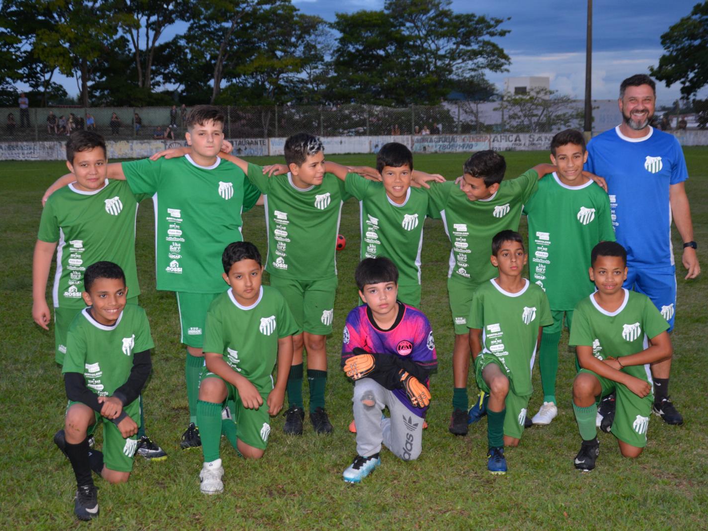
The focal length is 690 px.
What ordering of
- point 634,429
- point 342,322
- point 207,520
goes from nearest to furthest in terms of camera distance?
1. point 207,520
2. point 634,429
3. point 342,322

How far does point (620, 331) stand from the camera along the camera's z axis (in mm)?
4226

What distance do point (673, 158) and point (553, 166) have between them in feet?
2.72

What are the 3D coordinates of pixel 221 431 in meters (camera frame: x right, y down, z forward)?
(-0.81, 1.01, 4.26)

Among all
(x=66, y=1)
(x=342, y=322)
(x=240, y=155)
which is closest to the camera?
(x=342, y=322)

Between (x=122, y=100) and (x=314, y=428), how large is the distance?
42.5m

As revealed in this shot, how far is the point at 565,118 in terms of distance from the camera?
40817 millimetres

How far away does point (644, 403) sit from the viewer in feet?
13.5

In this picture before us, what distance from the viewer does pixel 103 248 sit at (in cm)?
435

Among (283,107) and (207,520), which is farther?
(283,107)

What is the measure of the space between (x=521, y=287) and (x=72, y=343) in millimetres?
2662

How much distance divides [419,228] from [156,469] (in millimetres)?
2305

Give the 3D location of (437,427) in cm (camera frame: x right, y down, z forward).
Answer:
(56, 108, 461)

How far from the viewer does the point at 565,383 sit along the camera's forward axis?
5.39 metres

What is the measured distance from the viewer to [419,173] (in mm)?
5086

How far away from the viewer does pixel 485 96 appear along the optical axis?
178 ft

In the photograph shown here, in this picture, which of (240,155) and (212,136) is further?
(240,155)

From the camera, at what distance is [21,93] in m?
41.4

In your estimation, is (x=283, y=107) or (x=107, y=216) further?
(x=283, y=107)

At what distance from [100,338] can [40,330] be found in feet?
11.0

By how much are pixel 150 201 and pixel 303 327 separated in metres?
13.4

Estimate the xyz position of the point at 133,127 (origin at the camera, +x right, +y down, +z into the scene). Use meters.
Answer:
(-10.80, -6.74, 34.20)

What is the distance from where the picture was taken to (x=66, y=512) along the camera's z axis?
3.54 meters
